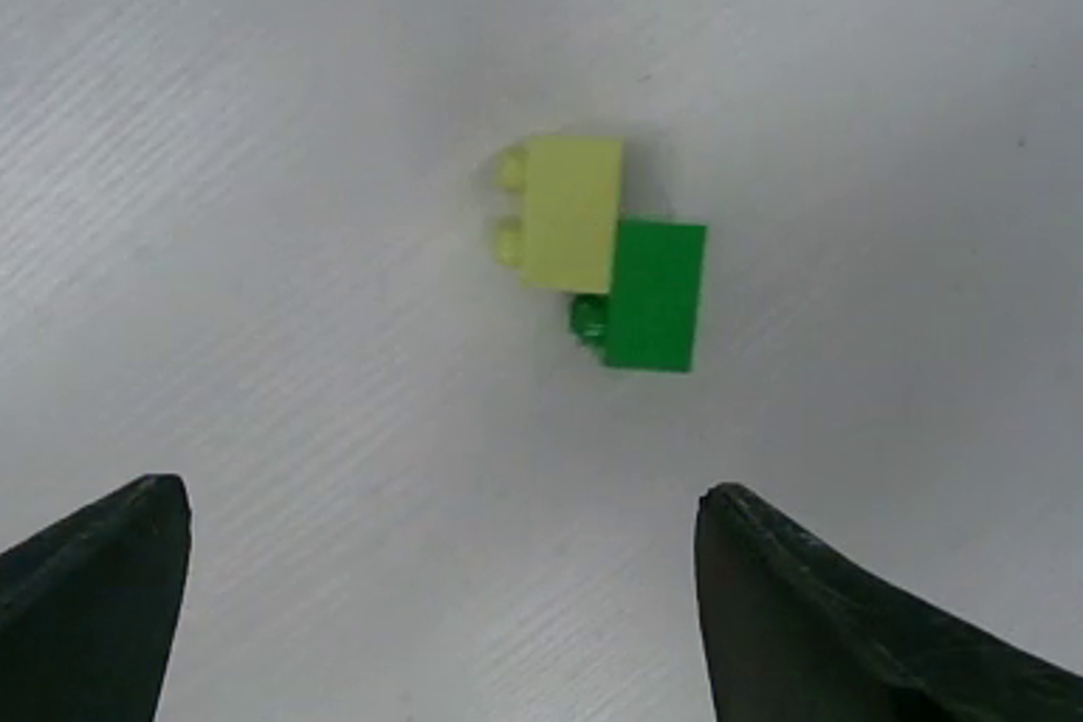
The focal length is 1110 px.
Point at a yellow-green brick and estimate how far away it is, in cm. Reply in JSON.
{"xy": [565, 207], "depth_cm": 22.6}
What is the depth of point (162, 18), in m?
0.244
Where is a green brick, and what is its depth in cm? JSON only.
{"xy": [655, 294], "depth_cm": 23.0}
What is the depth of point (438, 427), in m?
0.265
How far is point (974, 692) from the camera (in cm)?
7.9
